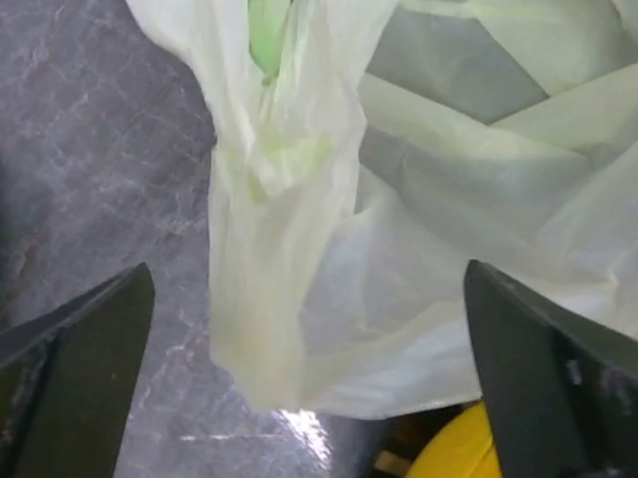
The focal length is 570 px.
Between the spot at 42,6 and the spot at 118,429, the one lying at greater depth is the spot at 42,6.
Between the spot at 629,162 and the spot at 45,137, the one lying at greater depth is the spot at 45,137.
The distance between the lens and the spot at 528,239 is 34.1cm.
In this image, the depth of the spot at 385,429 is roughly 36.7cm.
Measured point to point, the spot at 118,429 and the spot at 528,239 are 27.6cm apart.
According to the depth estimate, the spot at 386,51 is 35.5cm from the camera.
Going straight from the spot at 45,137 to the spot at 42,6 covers 8.6cm.
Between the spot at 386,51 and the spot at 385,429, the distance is 23.8cm.
